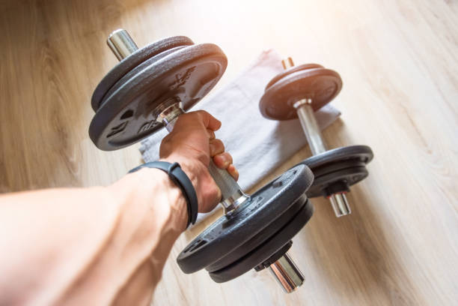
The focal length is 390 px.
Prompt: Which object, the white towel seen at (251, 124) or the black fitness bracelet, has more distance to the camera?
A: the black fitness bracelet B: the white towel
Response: B

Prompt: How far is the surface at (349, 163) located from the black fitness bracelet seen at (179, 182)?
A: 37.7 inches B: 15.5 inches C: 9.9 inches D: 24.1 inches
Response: C

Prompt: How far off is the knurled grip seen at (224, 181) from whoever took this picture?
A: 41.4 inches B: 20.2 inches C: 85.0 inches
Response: B

